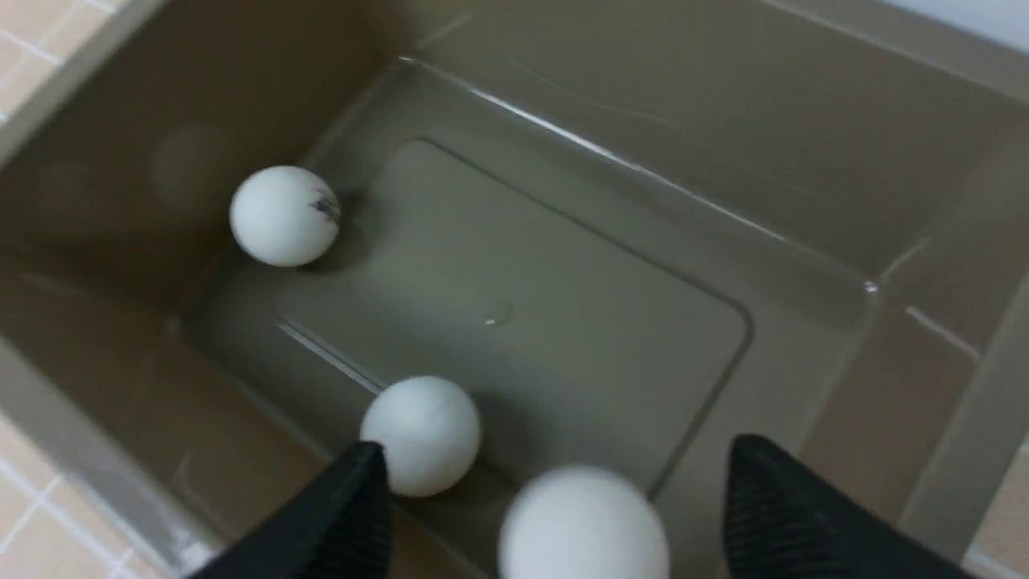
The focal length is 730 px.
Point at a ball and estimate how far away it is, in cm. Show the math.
Pixel: (284, 211)
Edges: (230, 216), (339, 216)
Apparent size = 339 - 230 = 109 px
Real size ~ 4.1 cm
Depth = focal length * real size / apparent size = 730 * 4.1 / 109 = 27.5 cm
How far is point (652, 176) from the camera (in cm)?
29.8
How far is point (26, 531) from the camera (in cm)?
28.2
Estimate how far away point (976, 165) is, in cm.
21.0
